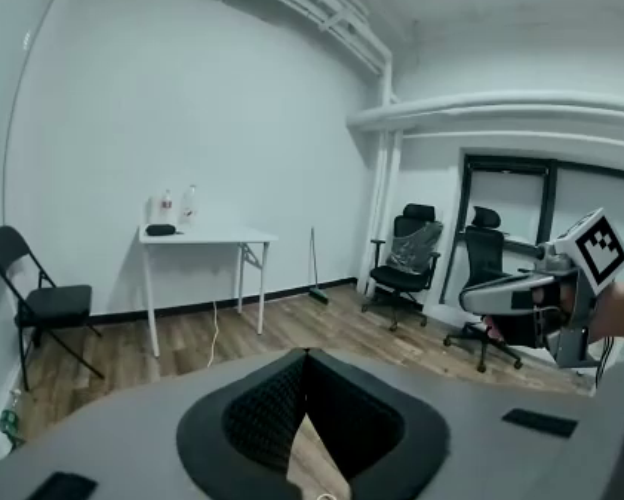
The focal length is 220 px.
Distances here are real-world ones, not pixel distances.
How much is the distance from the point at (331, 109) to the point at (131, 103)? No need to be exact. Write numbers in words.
one hundred ninety-five centimetres

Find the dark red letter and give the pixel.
dark red letter not found

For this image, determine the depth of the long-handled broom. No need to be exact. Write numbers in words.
two hundred sixty centimetres

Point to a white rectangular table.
(205, 236)

